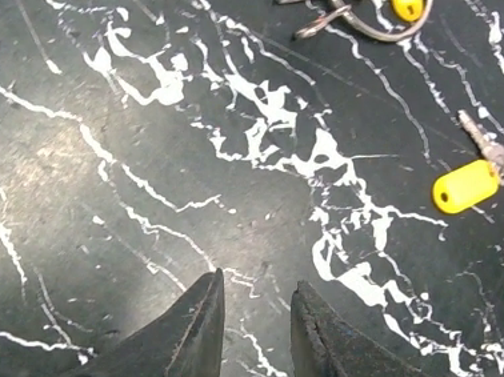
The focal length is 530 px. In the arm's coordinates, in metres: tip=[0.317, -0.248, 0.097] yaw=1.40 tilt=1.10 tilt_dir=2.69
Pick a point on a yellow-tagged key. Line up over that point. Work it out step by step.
Yellow-tagged key: at (468, 185)
Going straight down, the gripper lands at: (165, 293)
Offset right in the image ≈ 0.174 m
Offset up in the image ≈ 0.064 m
Image right, in the arm's axes = (cos(yaw), sin(yaw)) = (cos(1.40), sin(1.40)) = (0.170, 0.985)
Image up, in the arm's axes = (-sin(yaw), cos(yaw)) = (-0.985, 0.170)
Move = offset right * image right + offset up * image up = 0.174 * (0.170, 0.985) + 0.064 * (-0.985, 0.170) = (-0.033, 0.182) m
New position = tip + move = (0.317, -0.248) + (-0.033, 0.182) = (0.284, -0.066) m
Length of the move = sqrt((-0.033)^2 + 0.182^2) = 0.185 m
Already lined up (within 0.02 m)? 0.185 >= 0.02, so no
